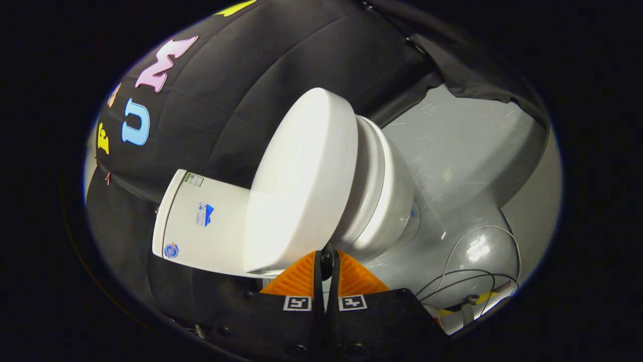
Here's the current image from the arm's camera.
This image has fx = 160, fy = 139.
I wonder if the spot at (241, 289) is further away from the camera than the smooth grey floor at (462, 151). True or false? True
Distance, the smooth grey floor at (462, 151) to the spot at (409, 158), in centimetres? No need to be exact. Approximately 26 centimetres
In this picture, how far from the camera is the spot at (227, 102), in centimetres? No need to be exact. Approximately 54 centimetres
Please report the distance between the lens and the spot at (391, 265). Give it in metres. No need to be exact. Approximately 0.50 metres
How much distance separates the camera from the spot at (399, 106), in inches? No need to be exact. Approximately 30 inches
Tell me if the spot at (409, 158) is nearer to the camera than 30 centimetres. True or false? False
